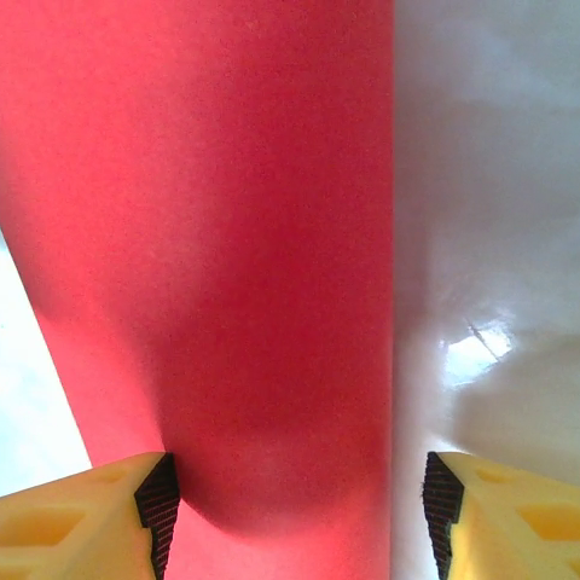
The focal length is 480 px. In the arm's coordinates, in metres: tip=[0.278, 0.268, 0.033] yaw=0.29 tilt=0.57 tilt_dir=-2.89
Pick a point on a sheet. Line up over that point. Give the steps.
Sheet: at (213, 219)
Spot straight below the gripper: (301, 474)
Error right in the picture ≈ -0.012 m
Error up in the picture ≈ 0.052 m
Picture right, in the arm's axes = (cos(yaw), sin(yaw)) = (cos(0.29), sin(0.29)) = (0.958, 0.286)
Picture up, in the arm's axes = (-sin(yaw), cos(yaw)) = (-0.286, 0.958)
Move = error right × picture right + error up × picture up = -0.012 × (0.958, 0.286) + 0.052 × (-0.286, 0.958) = (-0.026, 0.046) m
Target = tip + move = (0.278, 0.268) + (-0.026, 0.046) = (0.252, 0.314) m
Distance to move = √((-0.026)² + 0.046²) = 0.053 m
Lined up before moving (within 0.02 m)? 0.053 ≥ 0.02, so no
